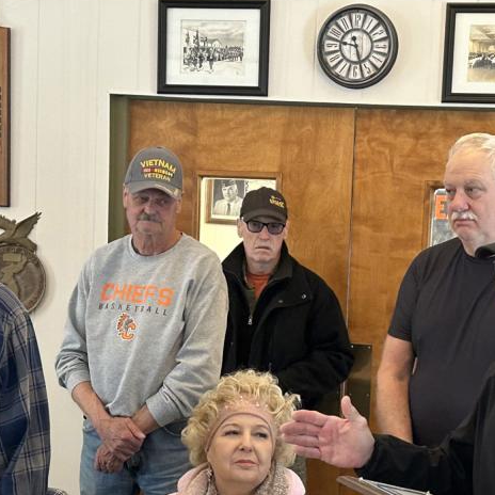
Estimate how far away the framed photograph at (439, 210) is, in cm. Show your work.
Endpoints: (439, 182), (439, 243)
Real size ≈ 20.8 cm
Size in pixels = 243 − 182 = 61 px
Focal length ≈ 1010 px
Distance from the camera = focal length × real size ÷ size in pixels = 1010 × 20.8 ÷ 61 = 344.4 cm
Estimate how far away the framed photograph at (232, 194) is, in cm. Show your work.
Endpoints: (199, 186), (276, 188)
Real size ≈ 27.0 cm
Size in pixels = √((276 − 199)² + (188 − 186)²) = 77 px
Distance from the camera = focal length × real size ÷ size in pixels = 1010 × 27.0 ÷ 77 = 354.2 cm
